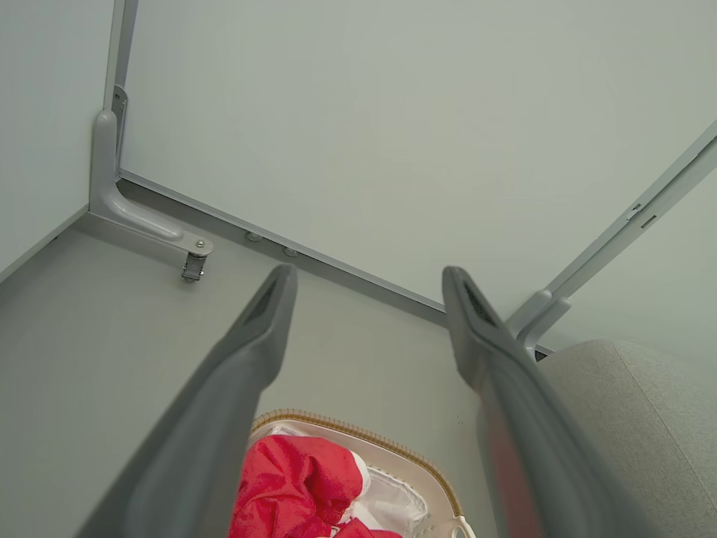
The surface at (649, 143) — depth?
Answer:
64.3 cm.
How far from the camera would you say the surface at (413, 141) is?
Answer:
65.2 cm.
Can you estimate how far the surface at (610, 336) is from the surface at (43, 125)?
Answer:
121.9 cm.
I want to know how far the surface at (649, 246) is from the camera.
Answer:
77.7 cm.
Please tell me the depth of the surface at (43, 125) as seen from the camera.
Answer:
41.4 cm.
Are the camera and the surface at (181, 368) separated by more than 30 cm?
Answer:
Yes.
